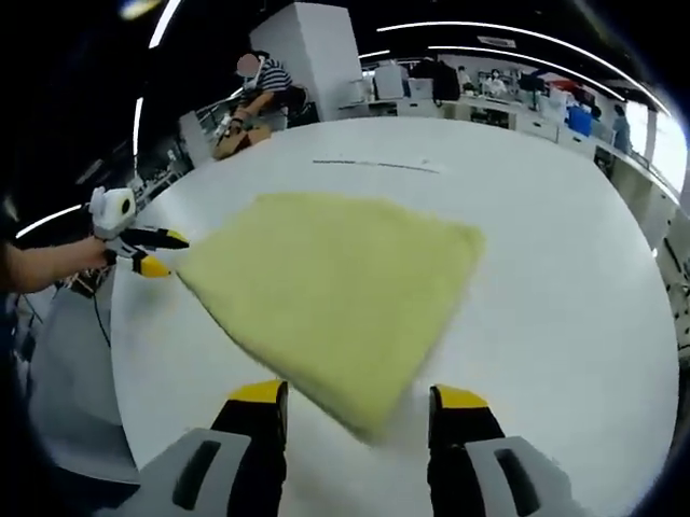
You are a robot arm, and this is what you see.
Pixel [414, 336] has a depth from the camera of 0.15m.
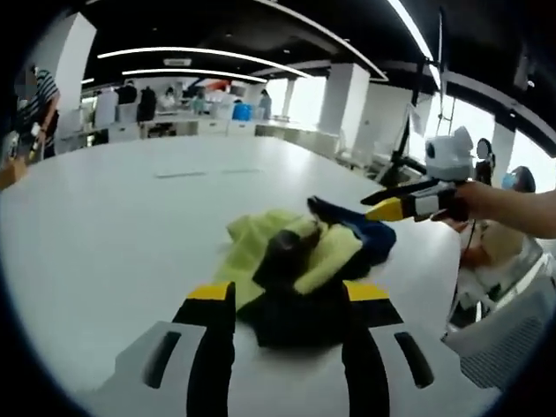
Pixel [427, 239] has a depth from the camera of 0.33m.
